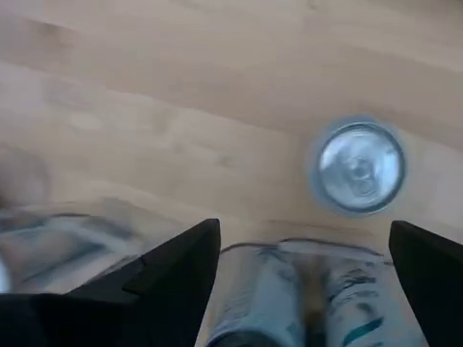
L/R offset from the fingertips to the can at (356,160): Right 3.4 cm
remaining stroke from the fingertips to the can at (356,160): 7.8 cm
